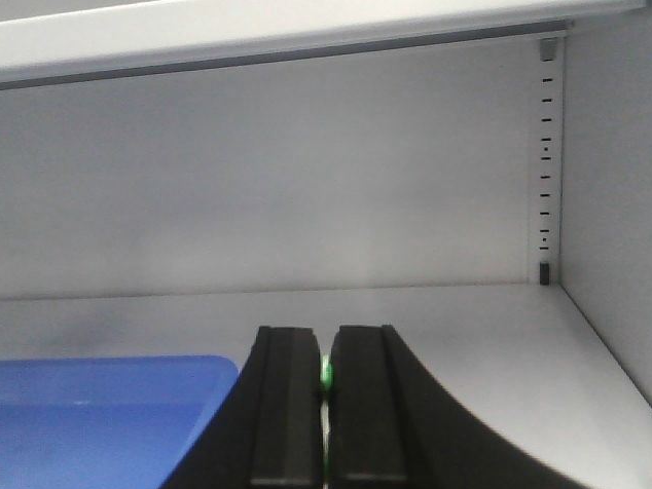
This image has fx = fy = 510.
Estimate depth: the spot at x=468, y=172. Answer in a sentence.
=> The distance between the lens and the spot at x=468, y=172 is 0.549 meters.
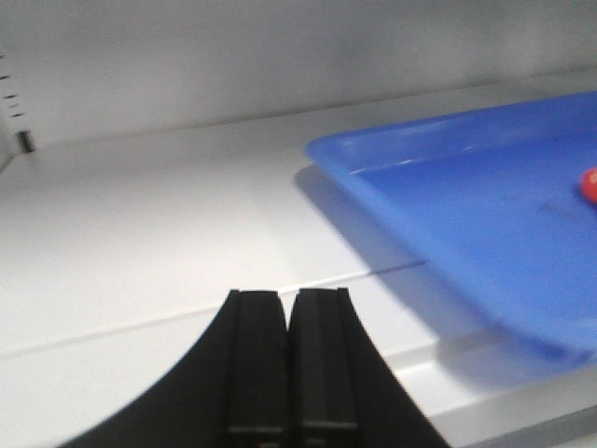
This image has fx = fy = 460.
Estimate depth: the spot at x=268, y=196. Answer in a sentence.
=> The distance between the lens and the spot at x=268, y=196 is 0.329 meters.
